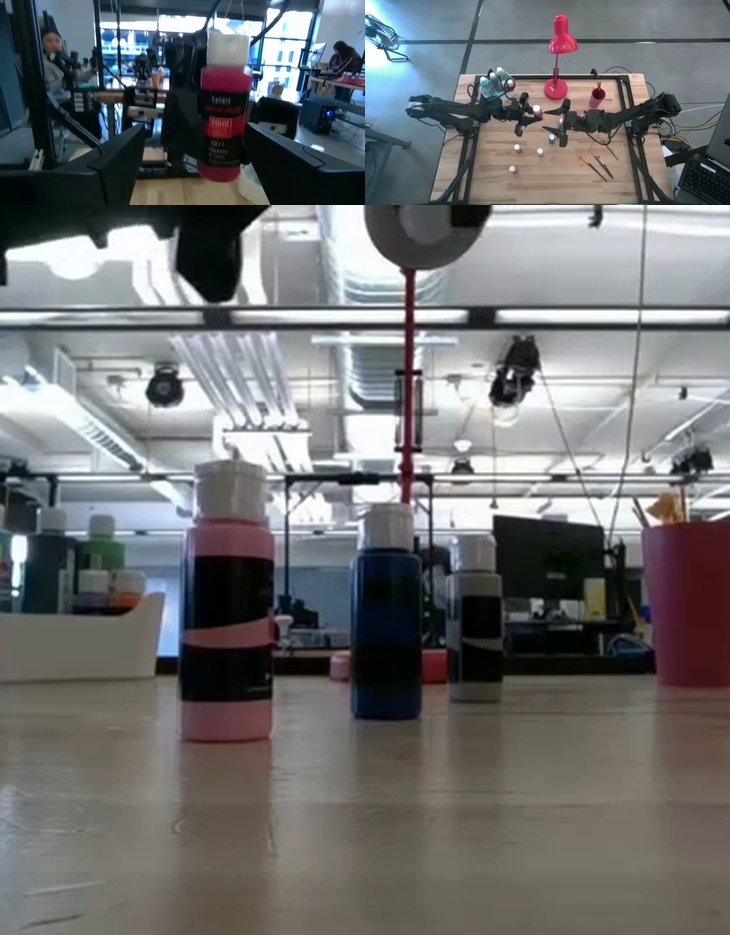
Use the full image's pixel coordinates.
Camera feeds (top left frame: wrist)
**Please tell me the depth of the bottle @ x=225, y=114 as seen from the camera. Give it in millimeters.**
Depth: 119 mm.

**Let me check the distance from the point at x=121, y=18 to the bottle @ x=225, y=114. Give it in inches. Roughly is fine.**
About 188 in.

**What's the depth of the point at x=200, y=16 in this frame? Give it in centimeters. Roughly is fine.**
It's about 435 cm away.

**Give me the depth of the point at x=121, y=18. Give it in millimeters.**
Somewhere near 4268 mm.

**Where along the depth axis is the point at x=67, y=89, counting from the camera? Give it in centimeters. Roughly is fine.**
Roughly 160 cm.

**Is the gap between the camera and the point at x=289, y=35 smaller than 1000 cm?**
Yes.

